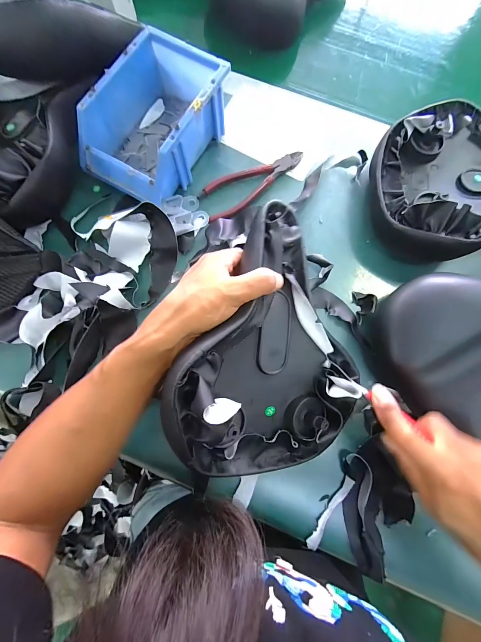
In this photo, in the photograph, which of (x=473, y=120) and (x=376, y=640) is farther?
(x=473, y=120)

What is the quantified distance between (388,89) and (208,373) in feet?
1.659

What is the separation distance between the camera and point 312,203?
381mm

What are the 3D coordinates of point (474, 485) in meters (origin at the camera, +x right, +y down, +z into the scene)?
(0.164, 0.115, 0.197)

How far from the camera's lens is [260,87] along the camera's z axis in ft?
1.373

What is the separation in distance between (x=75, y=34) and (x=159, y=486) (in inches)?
23.85

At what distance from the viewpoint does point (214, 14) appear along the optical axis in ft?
1.491

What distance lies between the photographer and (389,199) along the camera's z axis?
0.335m

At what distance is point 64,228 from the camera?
1.194 feet

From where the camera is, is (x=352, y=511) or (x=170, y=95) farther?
(x=170, y=95)

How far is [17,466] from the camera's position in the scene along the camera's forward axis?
8.52 inches

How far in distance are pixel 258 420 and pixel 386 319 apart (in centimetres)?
17.2

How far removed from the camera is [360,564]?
0.286 m

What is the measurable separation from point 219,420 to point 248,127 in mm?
412

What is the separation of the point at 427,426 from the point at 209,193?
0.353 metres

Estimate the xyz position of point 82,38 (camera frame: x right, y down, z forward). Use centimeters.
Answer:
(-18.6, -33.2, 33.2)

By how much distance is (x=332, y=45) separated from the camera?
0.460m

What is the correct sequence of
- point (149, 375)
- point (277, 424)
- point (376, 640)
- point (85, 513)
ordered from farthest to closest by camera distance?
point (85, 513)
point (277, 424)
point (149, 375)
point (376, 640)

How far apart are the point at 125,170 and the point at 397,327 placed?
35.5 cm

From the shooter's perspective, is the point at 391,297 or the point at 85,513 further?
the point at 85,513

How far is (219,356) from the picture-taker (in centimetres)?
22.5

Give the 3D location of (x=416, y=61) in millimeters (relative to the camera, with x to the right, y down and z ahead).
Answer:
(276, -405, 443)

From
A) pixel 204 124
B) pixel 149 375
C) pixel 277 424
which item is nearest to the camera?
pixel 149 375
